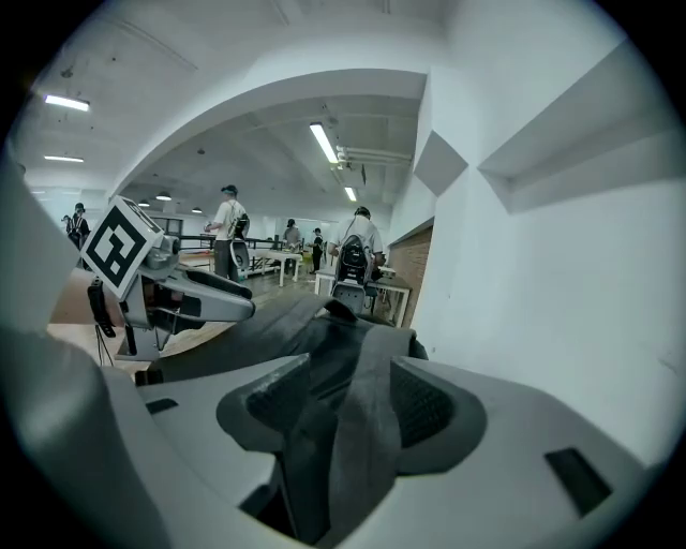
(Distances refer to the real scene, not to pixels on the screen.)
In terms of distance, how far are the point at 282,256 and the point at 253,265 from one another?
147.9cm

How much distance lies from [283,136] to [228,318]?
3949 millimetres

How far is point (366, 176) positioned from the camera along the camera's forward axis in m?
3.994

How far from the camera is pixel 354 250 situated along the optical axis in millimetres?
1475

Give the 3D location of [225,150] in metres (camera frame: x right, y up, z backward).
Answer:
(-2.810, 3.038, -2.784)

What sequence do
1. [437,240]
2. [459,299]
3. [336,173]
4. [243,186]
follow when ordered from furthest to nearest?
[243,186], [336,173], [437,240], [459,299]

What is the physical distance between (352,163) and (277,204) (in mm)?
3032

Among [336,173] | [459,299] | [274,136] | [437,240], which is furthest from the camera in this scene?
[336,173]

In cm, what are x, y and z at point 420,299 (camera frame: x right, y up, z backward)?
(45.5, -13.2, -88.8)

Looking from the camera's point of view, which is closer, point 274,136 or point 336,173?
point 274,136

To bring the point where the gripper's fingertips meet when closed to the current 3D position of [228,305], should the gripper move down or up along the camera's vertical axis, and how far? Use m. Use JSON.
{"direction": "up", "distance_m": 0.024}

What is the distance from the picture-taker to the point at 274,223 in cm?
520.8

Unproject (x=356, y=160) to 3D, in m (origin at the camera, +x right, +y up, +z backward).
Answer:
(0.264, 2.264, -2.736)

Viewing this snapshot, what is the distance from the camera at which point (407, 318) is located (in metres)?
1.853

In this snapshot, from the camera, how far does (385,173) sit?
363.8cm

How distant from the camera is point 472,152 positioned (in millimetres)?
434

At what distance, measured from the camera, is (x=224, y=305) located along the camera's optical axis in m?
0.144

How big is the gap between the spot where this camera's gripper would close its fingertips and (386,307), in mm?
3836

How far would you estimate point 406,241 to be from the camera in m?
2.735

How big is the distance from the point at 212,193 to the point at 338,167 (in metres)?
4.990

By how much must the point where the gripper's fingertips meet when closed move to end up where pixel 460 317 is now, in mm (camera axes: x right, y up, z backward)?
(456, -103, -424)

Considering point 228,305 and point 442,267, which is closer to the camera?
point 228,305

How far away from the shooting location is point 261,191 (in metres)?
4.758

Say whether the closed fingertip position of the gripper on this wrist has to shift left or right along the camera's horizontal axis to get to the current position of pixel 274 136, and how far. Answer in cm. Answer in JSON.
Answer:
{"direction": "left", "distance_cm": 138.1}

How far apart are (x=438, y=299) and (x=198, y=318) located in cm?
75.0

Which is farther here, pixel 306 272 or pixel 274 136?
pixel 306 272

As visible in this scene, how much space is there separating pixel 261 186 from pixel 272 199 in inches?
26.15
